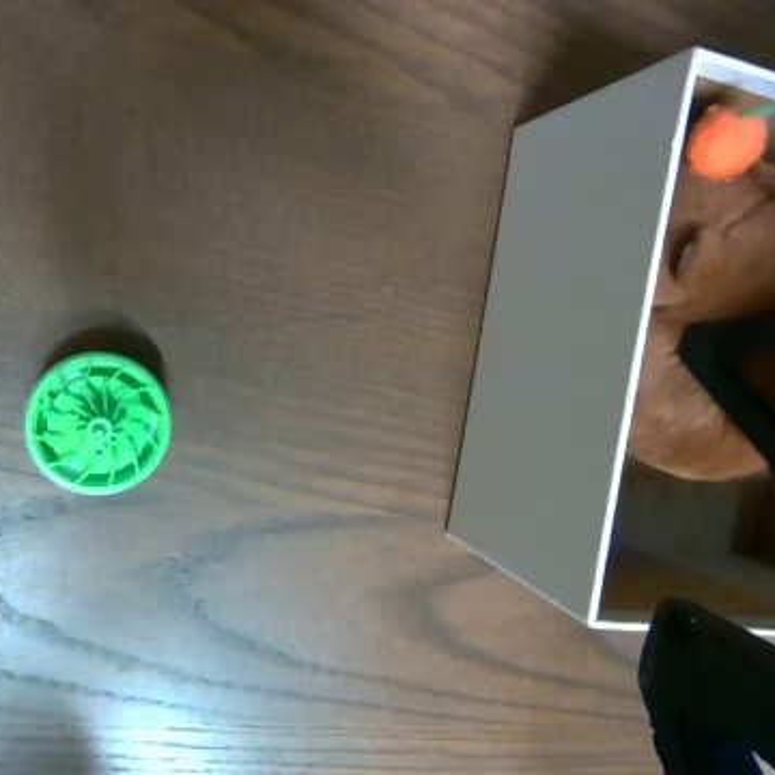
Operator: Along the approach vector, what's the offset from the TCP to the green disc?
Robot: about 14.8 cm
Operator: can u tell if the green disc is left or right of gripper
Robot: left
